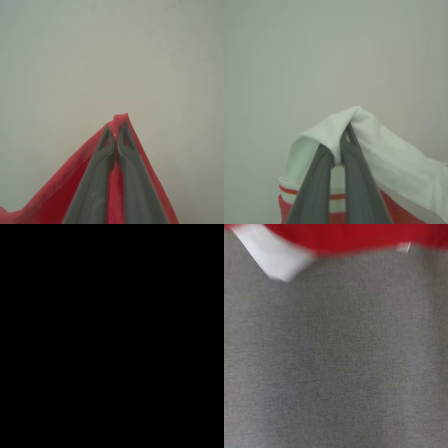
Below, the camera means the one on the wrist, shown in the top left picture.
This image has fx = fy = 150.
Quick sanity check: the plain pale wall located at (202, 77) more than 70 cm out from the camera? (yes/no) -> no
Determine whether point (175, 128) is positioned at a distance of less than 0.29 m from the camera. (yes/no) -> no
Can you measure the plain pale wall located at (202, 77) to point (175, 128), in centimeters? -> 13.3 cm
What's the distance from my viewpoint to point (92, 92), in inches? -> 17.5 in
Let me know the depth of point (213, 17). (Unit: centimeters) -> 32.7 cm
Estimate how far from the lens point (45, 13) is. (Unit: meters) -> 0.456 m
